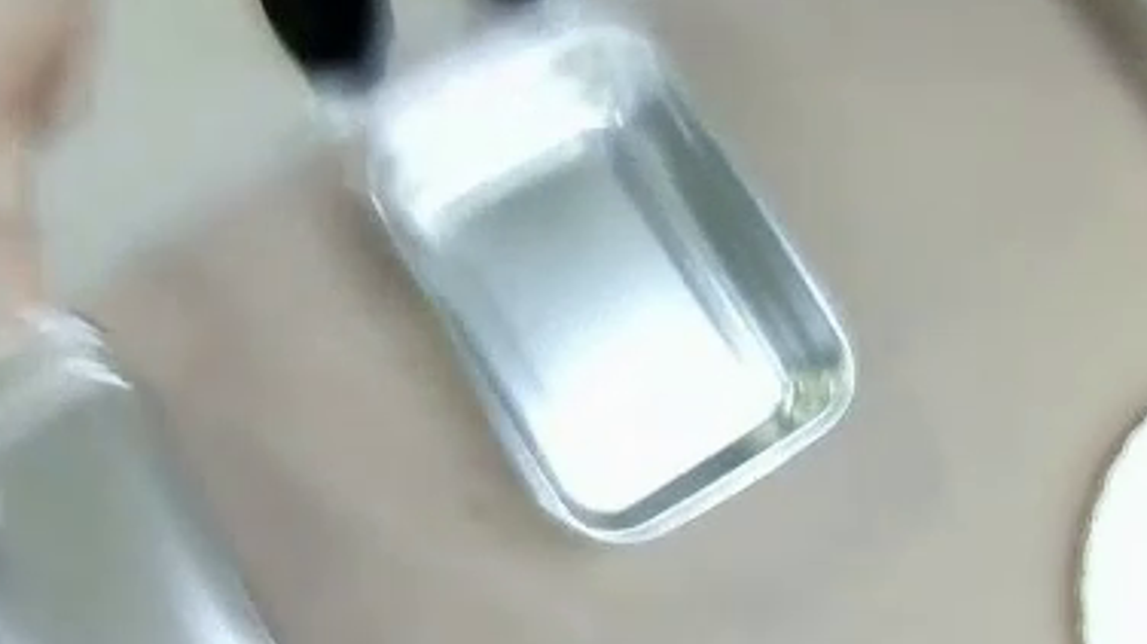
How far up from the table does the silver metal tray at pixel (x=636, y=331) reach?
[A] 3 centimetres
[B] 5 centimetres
B
